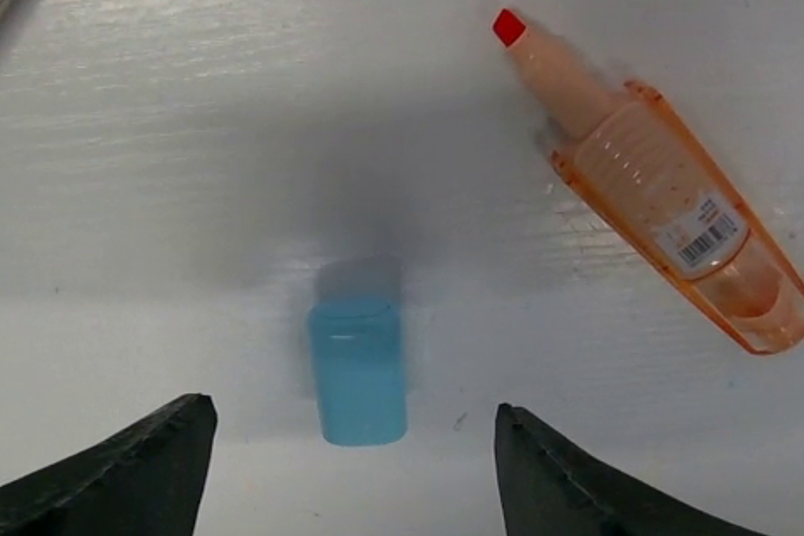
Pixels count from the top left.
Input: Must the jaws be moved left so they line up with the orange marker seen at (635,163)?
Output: no
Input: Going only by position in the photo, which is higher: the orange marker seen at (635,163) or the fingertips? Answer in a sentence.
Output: In the photo, the orange marker seen at (635,163) appears higher than the fingertips.
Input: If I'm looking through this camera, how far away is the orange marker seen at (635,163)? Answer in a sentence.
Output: The camera is separated from the orange marker seen at (635,163) by 14.5 centimeters.
